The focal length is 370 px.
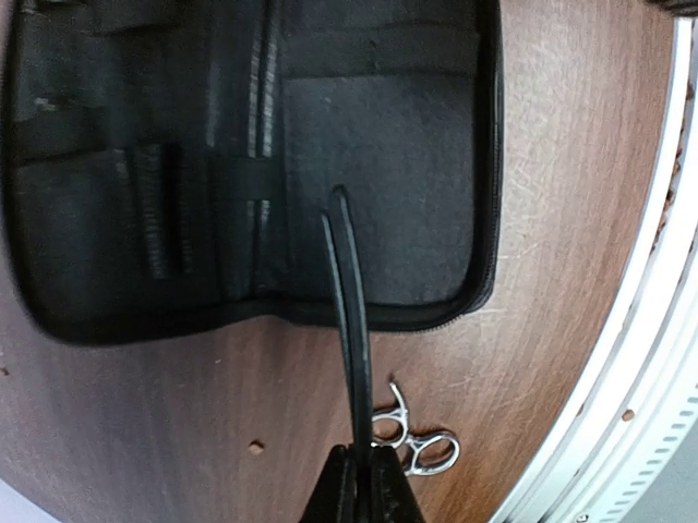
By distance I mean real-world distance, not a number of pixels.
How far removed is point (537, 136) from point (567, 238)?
0.157ft

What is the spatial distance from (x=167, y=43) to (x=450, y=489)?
0.935ft

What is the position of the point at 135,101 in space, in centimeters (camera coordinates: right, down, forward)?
(-9.8, -7.6, 13.0)

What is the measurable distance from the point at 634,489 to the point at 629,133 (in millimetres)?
255

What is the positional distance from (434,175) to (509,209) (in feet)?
0.120

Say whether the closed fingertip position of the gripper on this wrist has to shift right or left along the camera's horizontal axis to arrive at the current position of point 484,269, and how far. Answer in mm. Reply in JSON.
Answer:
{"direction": "right", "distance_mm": 53}

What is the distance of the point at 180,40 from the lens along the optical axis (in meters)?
0.123

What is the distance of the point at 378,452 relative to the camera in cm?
8.5

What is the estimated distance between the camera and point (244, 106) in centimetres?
13.3

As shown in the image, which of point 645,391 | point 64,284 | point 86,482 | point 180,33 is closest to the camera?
point 180,33

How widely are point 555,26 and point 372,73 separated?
87mm

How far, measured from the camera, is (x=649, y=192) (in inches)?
5.41

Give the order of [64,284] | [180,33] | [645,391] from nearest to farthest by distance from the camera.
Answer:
[180,33] < [64,284] < [645,391]

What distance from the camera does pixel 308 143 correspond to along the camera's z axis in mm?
139

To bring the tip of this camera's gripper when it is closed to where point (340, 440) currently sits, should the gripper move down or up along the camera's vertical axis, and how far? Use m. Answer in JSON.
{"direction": "down", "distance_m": 0.041}

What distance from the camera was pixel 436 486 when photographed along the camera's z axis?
7.79 inches

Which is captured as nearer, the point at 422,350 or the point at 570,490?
the point at 422,350

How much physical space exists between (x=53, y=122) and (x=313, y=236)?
14.1 centimetres

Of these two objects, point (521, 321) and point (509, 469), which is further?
point (509, 469)

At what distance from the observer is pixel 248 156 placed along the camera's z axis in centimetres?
14.1

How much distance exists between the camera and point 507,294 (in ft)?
0.520

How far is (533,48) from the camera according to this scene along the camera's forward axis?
0.125 metres

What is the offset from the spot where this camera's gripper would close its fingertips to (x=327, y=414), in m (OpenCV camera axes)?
(-0.017, 0.023, 0.092)

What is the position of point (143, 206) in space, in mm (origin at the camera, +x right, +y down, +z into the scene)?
(-97, -30, 144)

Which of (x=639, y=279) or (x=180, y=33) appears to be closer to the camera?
(x=180, y=33)

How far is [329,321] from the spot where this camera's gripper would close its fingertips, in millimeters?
74

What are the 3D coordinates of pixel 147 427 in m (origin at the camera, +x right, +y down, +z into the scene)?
(-0.141, 0.104, 0.204)
